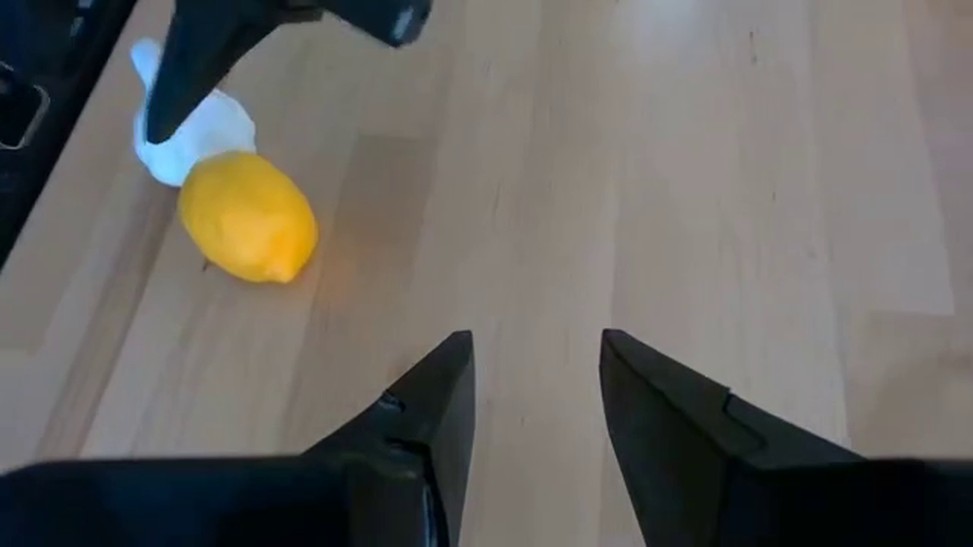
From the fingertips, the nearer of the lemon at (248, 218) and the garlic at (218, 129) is the lemon.
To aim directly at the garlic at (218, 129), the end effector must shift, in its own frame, up.
